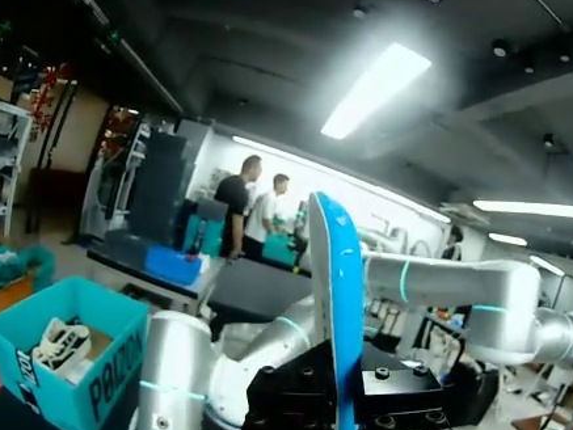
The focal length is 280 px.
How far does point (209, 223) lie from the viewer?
6.855 ft

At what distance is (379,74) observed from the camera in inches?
74.67

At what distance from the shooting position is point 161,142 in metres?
1.879

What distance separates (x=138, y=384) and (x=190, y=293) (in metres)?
0.870

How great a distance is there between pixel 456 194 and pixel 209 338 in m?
5.198

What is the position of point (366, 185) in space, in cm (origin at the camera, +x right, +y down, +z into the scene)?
(136.4, -52.4, 463.5)

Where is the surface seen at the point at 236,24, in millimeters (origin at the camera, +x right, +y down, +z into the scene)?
(-681, -2157, 2578)

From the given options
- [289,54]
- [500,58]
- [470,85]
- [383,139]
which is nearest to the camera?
[500,58]

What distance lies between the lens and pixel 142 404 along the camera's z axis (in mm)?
276

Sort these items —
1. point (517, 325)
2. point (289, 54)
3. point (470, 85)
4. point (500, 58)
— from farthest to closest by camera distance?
point (289, 54)
point (470, 85)
point (500, 58)
point (517, 325)

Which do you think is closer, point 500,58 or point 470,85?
point 500,58

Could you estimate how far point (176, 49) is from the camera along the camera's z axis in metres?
3.297

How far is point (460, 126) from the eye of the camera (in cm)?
261.3

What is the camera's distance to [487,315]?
339mm

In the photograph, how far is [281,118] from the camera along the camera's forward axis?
4664 millimetres

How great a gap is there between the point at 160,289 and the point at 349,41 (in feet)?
8.520

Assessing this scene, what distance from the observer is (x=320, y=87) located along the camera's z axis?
3.303 metres

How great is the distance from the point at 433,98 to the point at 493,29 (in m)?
1.208

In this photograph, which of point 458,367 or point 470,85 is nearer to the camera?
point 458,367

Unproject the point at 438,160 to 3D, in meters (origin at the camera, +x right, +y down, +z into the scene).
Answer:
(2.229, -0.874, 3.657)

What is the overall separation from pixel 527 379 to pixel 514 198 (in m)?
2.832

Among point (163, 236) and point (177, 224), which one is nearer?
point (163, 236)

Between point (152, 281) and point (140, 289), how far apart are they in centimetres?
13.4
